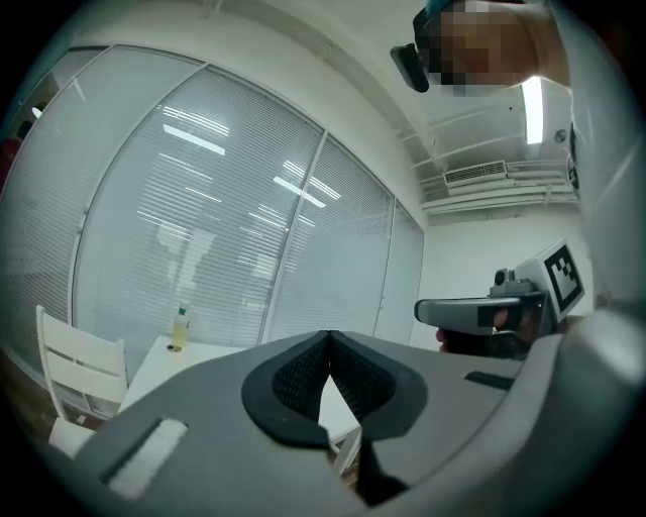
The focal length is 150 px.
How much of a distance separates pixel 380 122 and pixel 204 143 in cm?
213.7

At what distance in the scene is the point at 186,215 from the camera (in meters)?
0.574

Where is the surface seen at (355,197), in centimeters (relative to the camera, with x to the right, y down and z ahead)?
(27.7, -52.9, 126.7)

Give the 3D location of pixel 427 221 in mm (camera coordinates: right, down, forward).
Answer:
(1844, -644, 2380)

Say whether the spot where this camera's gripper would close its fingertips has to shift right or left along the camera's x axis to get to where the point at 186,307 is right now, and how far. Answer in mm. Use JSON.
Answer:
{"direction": "left", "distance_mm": 603}

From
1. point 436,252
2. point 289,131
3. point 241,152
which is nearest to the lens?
point 241,152

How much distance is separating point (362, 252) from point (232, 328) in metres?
1.099

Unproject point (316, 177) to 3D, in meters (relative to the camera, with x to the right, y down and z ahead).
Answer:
(-0.055, -0.584, 1.027)

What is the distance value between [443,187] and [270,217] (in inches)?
116.10

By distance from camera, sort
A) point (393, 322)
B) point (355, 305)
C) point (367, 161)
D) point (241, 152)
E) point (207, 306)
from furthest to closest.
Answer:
point (393, 322)
point (367, 161)
point (355, 305)
point (241, 152)
point (207, 306)

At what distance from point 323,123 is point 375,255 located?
1273mm

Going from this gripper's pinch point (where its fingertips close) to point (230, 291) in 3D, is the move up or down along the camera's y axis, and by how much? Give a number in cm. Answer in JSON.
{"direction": "down", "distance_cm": 12.2}

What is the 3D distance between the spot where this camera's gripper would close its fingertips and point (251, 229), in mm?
810

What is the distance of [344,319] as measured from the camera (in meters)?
1.164

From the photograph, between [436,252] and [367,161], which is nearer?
[367,161]

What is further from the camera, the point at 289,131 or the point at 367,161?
the point at 367,161

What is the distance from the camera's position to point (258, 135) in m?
0.768

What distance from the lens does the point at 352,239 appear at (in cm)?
122.4

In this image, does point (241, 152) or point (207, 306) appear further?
point (241, 152)

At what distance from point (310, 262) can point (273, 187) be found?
52.3cm

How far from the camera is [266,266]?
0.833 metres

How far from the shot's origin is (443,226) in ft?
7.250

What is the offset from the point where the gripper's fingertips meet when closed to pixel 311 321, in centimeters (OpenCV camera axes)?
(-9.4, 38.2, 87.8)

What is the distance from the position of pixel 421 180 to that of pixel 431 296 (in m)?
1.994

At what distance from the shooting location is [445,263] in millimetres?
2021

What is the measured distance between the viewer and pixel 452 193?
1.804 m

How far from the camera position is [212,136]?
604 millimetres
